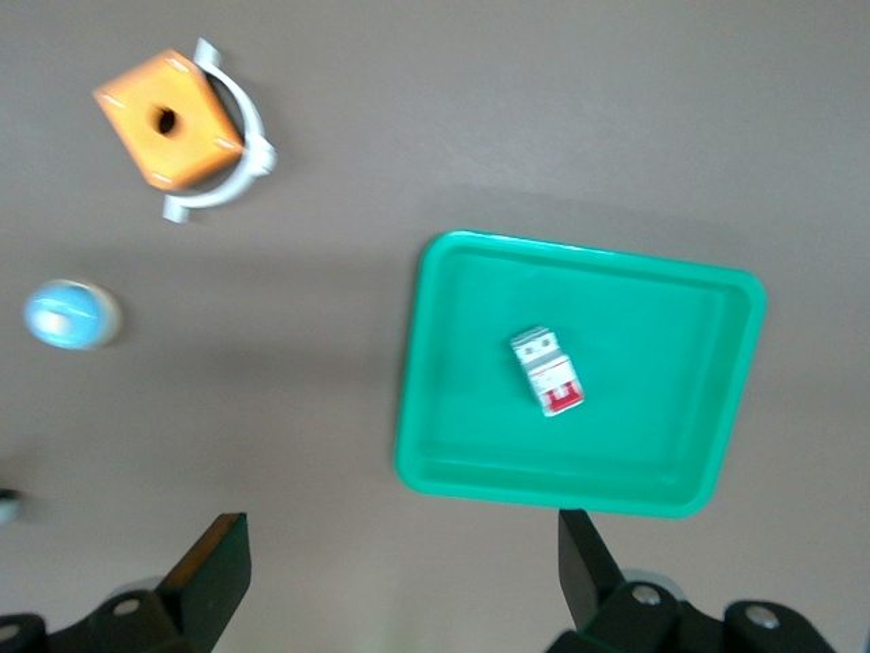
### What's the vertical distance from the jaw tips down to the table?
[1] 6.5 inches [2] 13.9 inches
[2] 13.9 inches

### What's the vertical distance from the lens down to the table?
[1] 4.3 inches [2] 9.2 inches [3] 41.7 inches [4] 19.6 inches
[4] 19.6 inches

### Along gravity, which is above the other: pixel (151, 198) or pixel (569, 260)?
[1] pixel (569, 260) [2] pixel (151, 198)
[1] pixel (569, 260)

